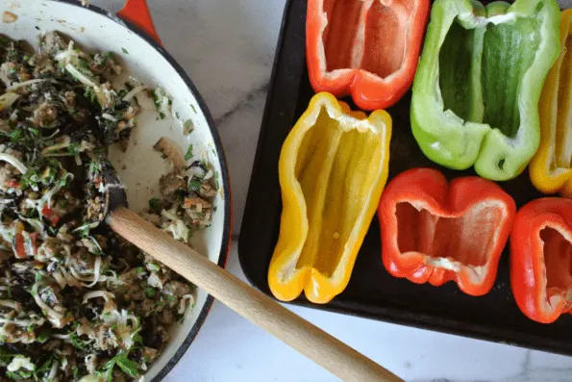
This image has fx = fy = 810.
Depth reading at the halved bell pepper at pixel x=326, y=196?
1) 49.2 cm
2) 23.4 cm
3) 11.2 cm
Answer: 1
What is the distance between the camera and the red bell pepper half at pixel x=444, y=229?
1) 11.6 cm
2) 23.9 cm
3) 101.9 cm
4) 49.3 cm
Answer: 4
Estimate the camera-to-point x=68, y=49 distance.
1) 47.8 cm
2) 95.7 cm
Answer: 1
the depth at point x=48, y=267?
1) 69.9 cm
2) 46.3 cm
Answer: 2
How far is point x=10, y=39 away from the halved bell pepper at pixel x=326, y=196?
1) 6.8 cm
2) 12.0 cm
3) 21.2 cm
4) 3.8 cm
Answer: 3
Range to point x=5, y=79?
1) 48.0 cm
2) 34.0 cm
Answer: 1
